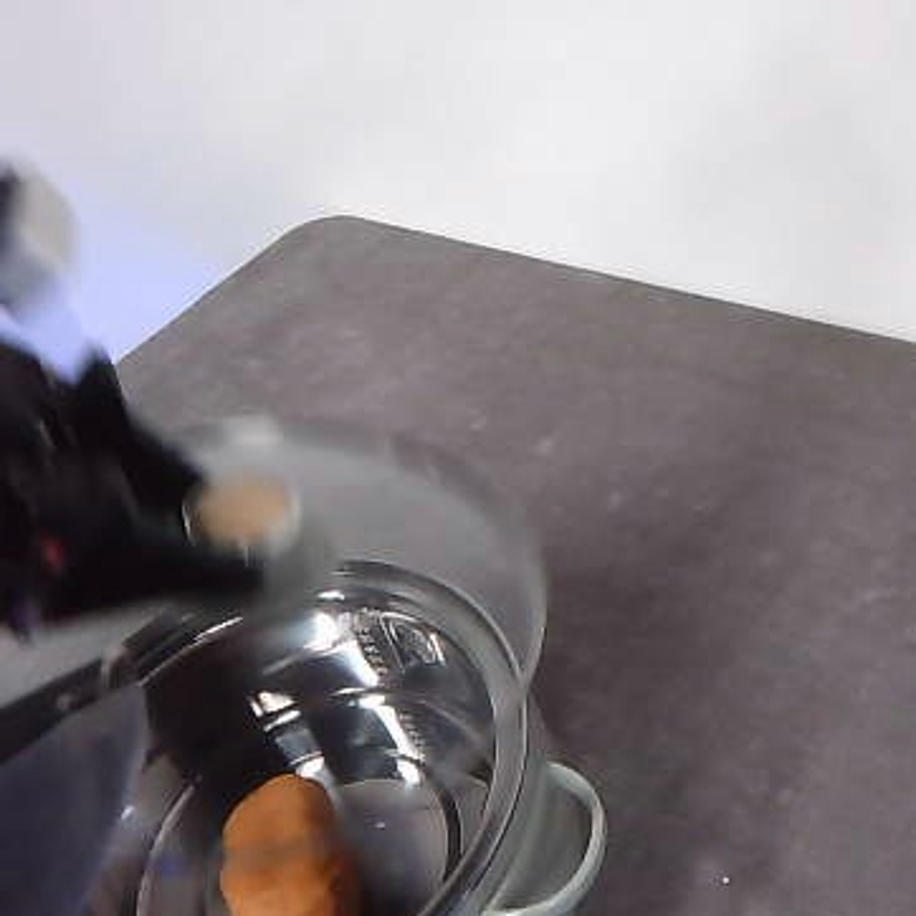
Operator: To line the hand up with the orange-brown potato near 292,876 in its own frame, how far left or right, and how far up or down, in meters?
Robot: To center the orange-brown potato near 292,876 on the tool axis, the gripper moves 0.100 meters left and 0.245 meters down.
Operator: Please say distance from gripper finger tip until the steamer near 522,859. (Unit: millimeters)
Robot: The fingertips are 300 millimeters from the steamer near 522,859.
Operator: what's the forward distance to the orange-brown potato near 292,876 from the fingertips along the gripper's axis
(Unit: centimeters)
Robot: Roughly 24.7 centimeters.
